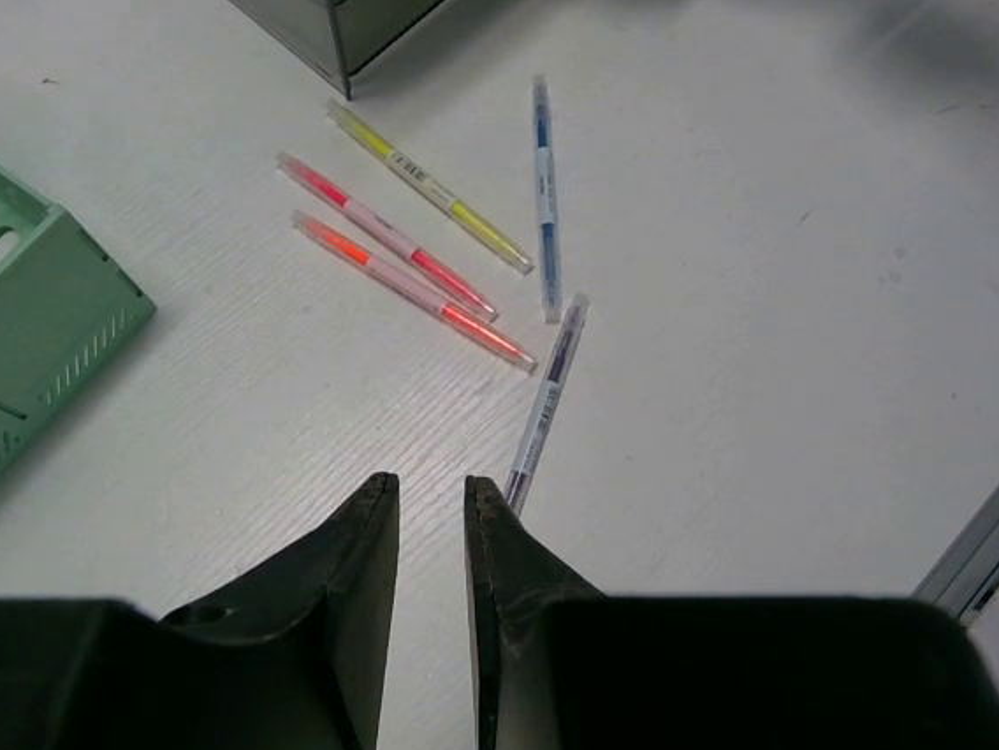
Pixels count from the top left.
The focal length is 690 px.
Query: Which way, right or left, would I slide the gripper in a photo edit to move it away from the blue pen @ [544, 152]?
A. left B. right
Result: A.
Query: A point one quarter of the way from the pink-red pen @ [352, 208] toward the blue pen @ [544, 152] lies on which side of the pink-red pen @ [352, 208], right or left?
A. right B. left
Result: A.
